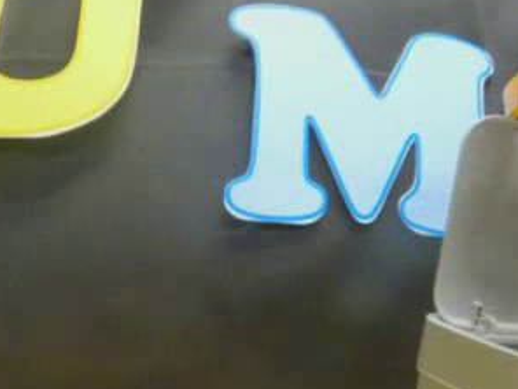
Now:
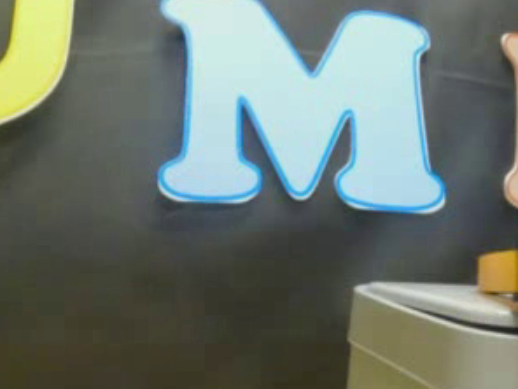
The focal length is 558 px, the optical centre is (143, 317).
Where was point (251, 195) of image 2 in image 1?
[316, 216]
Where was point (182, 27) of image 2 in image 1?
[251, 41]
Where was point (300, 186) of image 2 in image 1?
[364, 209]
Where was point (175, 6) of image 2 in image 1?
[244, 19]
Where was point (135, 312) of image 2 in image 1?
[193, 330]
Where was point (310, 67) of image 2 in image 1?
[377, 88]
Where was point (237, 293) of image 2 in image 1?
[296, 314]
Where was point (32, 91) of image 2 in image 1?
[97, 100]
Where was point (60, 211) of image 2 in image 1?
[122, 224]
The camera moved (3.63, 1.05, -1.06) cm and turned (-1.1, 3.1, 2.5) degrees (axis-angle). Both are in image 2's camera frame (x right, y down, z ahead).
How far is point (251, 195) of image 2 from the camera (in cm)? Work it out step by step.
Match in image 1: (316, 216)
Lens distortion: too large to triangulate
Depth: about 69.8 cm
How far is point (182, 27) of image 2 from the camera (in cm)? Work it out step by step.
Match in image 1: (251, 41)
Lens distortion: too large to triangulate
Depth: about 65.3 cm
